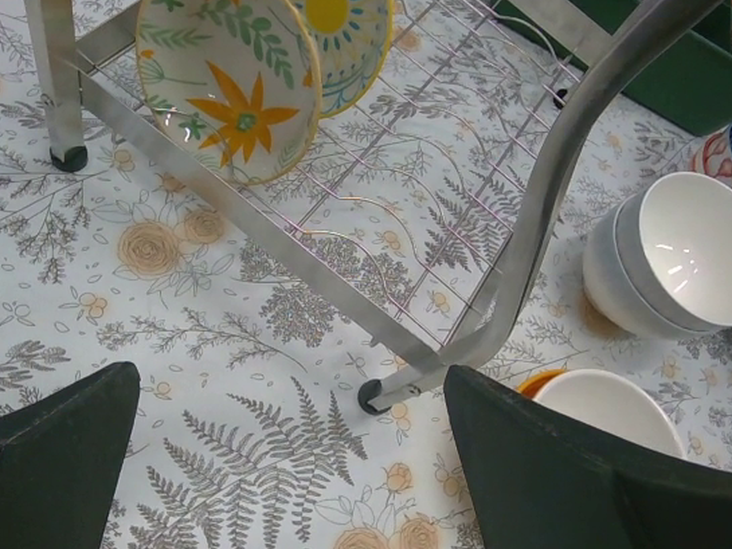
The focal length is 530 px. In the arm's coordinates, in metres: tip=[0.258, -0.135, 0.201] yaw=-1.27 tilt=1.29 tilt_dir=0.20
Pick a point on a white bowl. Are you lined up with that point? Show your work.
White bowl: at (597, 397)
Spot straight below the gripper: (197, 455)
Gap right in the image ≈ 0.246 m
Gap up in the image ≈ 0.038 m
Image right, in the arm's axes = (cos(yaw), sin(yaw)) = (cos(-1.27), sin(-1.27)) = (0.296, -0.955)
Image up, in the arm's axes = (-sin(yaw), cos(yaw)) = (0.955, 0.296)
Move = gap right × image right + gap up × image up = 0.246 × (0.296, -0.955) + 0.038 × (0.955, 0.296) = (0.109, -0.224) m
New position = tip + move = (0.258, -0.135) + (0.109, -0.224) = (0.367, -0.359) m
Length of the move = √(0.109² + (-0.224)²) = 0.249 m
Lined up (within 0.02 m)? 0.249 ≥ 0.02, so no
